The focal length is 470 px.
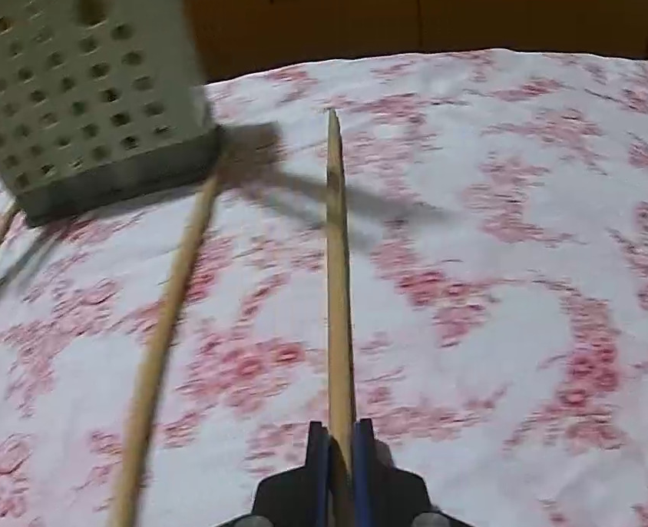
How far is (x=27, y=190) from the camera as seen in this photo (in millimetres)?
228

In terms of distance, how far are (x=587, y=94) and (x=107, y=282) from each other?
0.30 metres

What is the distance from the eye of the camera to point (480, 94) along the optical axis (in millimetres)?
266

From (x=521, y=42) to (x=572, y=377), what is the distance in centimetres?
141.3

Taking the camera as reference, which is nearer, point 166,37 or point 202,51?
point 166,37

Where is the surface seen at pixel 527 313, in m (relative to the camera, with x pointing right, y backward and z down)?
(0.069, -0.148, 0.015)

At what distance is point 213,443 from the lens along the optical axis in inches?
5.19

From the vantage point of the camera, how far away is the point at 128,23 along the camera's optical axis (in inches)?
6.84

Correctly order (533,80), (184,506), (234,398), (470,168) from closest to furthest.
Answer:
(184,506) → (234,398) → (470,168) → (533,80)

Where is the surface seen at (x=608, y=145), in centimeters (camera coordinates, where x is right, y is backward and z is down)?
(15.2, -21.8, -6.9)

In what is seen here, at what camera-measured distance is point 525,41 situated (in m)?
1.23

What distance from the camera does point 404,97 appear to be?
10.62 inches

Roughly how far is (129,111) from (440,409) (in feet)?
0.62

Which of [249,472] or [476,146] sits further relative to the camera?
[476,146]

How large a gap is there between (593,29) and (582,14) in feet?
0.21

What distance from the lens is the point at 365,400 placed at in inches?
5.32

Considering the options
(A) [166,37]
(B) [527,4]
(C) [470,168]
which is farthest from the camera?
(B) [527,4]

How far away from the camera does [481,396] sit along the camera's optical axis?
0.425 feet

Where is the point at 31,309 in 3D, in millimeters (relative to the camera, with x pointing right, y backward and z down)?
(-137, -190, 18)

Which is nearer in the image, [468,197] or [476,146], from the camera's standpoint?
[468,197]

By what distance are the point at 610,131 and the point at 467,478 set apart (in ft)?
0.71

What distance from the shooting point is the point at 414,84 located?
282mm

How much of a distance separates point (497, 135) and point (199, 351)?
181 mm
